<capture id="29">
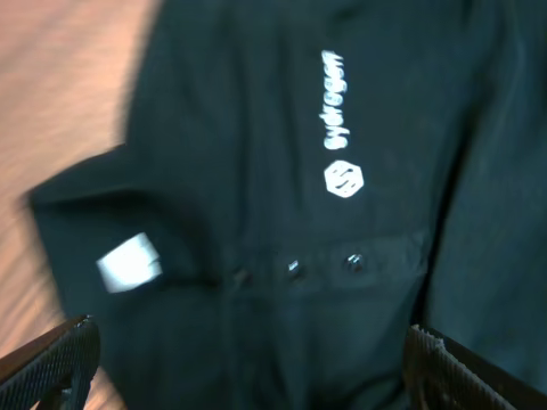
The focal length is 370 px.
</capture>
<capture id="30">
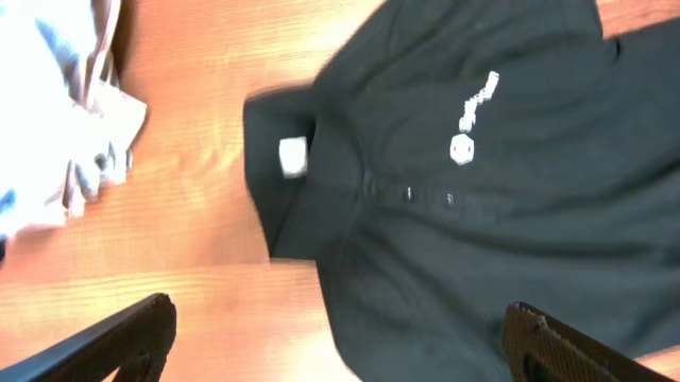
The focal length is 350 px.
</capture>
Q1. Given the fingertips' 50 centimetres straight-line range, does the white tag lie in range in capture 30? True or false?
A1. true

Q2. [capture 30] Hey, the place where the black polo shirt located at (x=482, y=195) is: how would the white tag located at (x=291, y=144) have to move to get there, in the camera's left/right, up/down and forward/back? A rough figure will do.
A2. right 20 centimetres, down 5 centimetres, back 0 centimetres

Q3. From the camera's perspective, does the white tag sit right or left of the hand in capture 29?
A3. left

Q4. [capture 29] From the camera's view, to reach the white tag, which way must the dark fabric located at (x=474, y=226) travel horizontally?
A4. left

